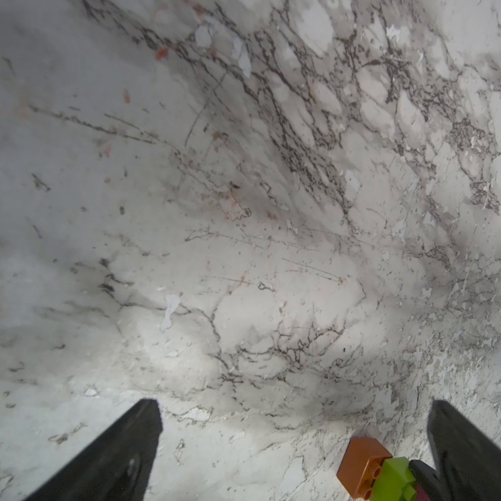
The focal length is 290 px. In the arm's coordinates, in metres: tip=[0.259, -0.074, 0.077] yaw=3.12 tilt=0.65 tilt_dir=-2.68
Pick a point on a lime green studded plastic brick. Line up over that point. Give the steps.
Lime green studded plastic brick: pixel (389, 484)
Going straight down, the gripper lands at: (218, 333)
Offset right in the image ≈ 0.109 m
Offset up in the image ≈ -0.125 m
Image right, in the arm's axes = (cos(yaw), sin(yaw)) = (cos(3.12), sin(3.12)) = (-1.000, 0.022)
Image up, in the arm's axes = (-sin(yaw), cos(yaw)) = (-0.022, -1.000)
Move = offset right × image right + offset up × image up = 0.109 × (-1.000, 0.022) + (-0.125) × (-0.022, -1.000) = (-0.106, 0.127) m
Target = tip + move = (0.259, -0.074) + (-0.106, 0.127) = (0.153, 0.053) m
Length of the move = √((-0.106)² + 0.127²) = 0.165 m
Lined up to begin with (within 0.02 m)? 0.165 ≥ 0.02, so no
